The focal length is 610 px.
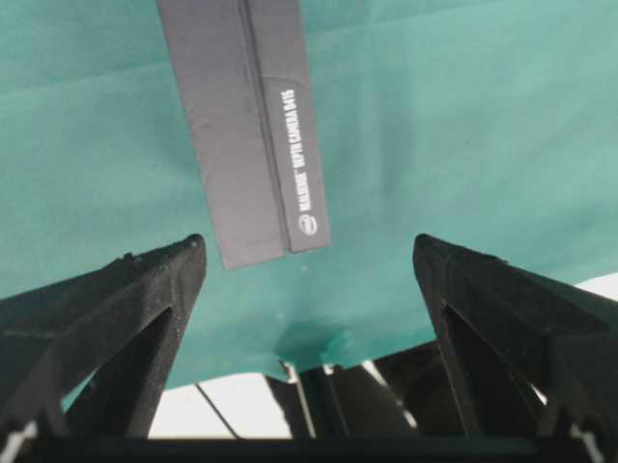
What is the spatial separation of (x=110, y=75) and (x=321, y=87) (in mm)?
115

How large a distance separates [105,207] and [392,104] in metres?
0.179

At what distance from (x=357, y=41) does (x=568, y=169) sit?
18.1 centimetres

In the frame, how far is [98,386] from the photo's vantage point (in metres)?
0.131

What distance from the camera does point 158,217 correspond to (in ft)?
1.211

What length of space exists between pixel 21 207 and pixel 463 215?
0.914ft

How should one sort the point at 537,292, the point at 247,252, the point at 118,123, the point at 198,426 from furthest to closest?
the point at 198,426, the point at 118,123, the point at 247,252, the point at 537,292

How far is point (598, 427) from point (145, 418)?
0.288ft

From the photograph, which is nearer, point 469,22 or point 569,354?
point 569,354

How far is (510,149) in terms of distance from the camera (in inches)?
15.76

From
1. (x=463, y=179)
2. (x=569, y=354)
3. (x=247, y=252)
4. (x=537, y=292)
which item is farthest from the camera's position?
(x=463, y=179)

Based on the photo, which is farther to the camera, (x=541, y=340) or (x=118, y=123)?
(x=118, y=123)

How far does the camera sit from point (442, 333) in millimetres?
141

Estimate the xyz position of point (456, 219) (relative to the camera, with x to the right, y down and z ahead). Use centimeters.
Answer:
(10.7, -0.5, 41.9)

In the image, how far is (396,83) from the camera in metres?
0.360

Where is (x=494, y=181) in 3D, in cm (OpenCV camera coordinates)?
(13.1, -3.0, 41.0)

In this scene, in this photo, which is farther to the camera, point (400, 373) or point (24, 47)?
point (400, 373)

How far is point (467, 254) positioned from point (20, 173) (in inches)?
10.96

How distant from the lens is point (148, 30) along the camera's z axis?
1.034ft

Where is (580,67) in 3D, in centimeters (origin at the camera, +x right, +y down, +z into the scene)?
(17.6, -10.0, 38.1)

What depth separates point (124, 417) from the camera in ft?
0.411

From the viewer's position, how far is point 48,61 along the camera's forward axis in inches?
12.29

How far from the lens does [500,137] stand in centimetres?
39.4
